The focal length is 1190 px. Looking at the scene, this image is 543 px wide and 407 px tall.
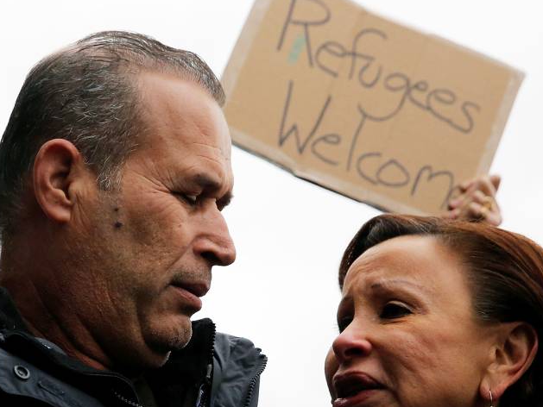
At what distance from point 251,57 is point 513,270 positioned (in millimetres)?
1365

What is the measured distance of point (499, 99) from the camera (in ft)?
12.8

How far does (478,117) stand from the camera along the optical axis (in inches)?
153

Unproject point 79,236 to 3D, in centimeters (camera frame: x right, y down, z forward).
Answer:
(-38, 7, 233)

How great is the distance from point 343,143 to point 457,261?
42.2 inches

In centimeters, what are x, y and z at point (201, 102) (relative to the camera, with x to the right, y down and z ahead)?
(-15, -21, 250)

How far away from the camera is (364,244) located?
120 inches

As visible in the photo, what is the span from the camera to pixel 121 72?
8.16ft

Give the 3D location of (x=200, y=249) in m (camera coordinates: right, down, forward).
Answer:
(-0.14, 0.09, 2.36)

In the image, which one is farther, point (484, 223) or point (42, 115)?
point (484, 223)

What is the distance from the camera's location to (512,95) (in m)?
3.92

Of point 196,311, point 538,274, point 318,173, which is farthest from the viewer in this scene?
point 318,173

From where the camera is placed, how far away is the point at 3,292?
2229 mm

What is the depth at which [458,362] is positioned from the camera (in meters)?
2.70

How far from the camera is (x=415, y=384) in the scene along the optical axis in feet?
8.71

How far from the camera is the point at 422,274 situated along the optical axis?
2.80 m

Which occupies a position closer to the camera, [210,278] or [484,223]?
[210,278]

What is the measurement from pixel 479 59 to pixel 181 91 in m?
1.69

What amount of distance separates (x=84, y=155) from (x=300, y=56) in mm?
1646

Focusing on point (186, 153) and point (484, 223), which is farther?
point (484, 223)

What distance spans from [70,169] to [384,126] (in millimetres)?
1714

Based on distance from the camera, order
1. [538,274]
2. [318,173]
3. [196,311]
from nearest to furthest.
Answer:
[196,311]
[538,274]
[318,173]

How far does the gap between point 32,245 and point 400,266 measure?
907mm
